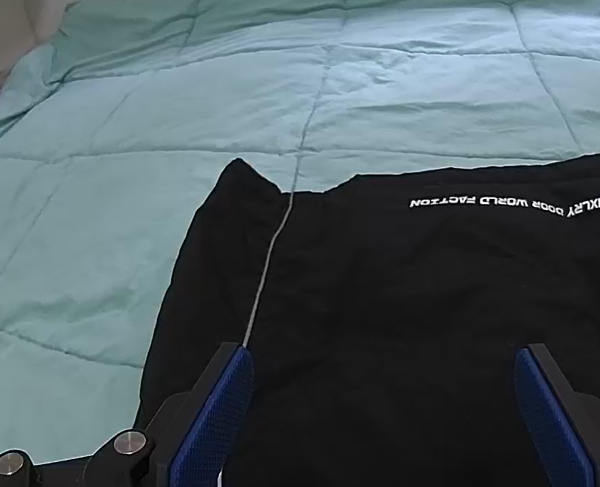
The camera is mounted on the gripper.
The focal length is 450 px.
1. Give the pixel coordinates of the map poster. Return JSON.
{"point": null}
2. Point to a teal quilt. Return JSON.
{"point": [398, 79]}
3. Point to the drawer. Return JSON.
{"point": null}
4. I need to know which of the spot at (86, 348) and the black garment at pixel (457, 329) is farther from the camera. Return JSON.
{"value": "spot at (86, 348)"}
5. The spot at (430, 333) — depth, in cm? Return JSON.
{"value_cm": 25.3}
